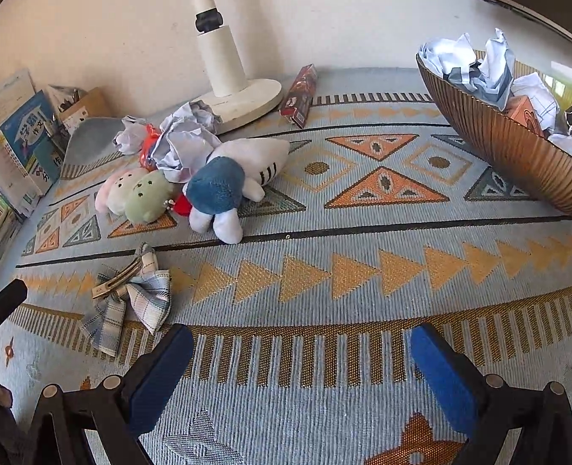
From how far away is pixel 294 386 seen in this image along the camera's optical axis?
0.102 m

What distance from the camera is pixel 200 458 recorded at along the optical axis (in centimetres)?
8.4

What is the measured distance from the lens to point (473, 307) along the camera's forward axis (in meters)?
0.104

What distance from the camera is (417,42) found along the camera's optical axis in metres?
0.278

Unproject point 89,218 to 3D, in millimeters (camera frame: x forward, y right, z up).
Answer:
(242, -232, 22)

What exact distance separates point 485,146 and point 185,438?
23.8cm

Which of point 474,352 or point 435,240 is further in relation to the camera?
point 435,240

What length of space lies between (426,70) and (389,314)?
0.533 ft

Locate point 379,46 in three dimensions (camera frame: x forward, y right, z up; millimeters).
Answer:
(299, 133, 283)

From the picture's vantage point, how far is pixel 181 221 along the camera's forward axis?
0.627ft

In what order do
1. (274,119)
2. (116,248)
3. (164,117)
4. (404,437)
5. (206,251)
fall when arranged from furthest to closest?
(164,117) → (274,119) → (116,248) → (206,251) → (404,437)

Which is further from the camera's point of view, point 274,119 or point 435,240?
point 274,119

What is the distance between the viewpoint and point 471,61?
10.8 cm

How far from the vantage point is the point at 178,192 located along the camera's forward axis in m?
0.196

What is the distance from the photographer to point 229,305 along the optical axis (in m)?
0.136

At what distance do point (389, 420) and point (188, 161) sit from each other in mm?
190

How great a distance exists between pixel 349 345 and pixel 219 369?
0.065 metres

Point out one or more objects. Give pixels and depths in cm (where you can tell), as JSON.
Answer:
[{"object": "plaid bow", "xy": [132, 298], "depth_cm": 14.2}, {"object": "bronze bowl", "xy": [520, 163]}]
